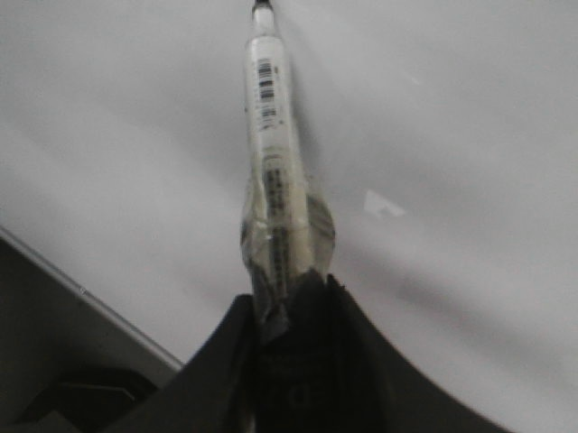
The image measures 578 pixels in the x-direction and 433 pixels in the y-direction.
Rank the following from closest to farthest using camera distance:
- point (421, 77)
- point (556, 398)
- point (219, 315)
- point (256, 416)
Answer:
1. point (256, 416)
2. point (421, 77)
3. point (556, 398)
4. point (219, 315)

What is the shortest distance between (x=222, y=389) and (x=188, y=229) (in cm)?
18.3

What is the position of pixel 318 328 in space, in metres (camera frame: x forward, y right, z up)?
(0.094, 0.007, -0.026)

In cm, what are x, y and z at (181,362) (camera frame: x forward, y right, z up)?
(35.5, -8.3, -12.4)

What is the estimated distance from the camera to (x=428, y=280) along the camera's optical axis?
0.182 m

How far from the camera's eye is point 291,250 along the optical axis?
0.349 ft

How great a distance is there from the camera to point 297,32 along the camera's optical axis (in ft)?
0.502

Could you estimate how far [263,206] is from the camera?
0.110 m

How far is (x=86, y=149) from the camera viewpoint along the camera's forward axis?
257 millimetres

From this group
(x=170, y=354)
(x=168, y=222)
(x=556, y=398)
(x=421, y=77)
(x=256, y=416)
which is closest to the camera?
(x=256, y=416)

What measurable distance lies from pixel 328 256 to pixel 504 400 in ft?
0.425

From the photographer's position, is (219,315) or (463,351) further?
(219,315)

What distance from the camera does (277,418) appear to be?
0.064 metres

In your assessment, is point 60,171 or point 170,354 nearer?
point 60,171

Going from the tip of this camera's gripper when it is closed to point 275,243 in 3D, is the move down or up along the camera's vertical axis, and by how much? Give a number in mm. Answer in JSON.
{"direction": "up", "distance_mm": 23}

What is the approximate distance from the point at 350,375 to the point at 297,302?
29 millimetres

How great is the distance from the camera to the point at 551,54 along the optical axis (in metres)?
0.120

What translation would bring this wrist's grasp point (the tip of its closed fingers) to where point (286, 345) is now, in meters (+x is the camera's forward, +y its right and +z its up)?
(-0.024, -0.003, 0.003)

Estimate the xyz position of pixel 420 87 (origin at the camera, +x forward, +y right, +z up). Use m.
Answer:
(0.142, 0.043, 0.038)

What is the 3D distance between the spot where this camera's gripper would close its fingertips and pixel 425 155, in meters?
0.076

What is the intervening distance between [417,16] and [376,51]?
0.016 metres

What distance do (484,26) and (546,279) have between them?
3.48 inches

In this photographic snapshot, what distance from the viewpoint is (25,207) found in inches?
13.47

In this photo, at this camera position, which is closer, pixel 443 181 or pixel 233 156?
pixel 443 181

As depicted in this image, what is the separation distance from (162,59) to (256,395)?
0.159 metres

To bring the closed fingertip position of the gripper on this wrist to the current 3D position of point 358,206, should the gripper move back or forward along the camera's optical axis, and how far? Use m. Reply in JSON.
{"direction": "forward", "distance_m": 0.063}

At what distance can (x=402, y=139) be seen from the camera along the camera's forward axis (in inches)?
6.08
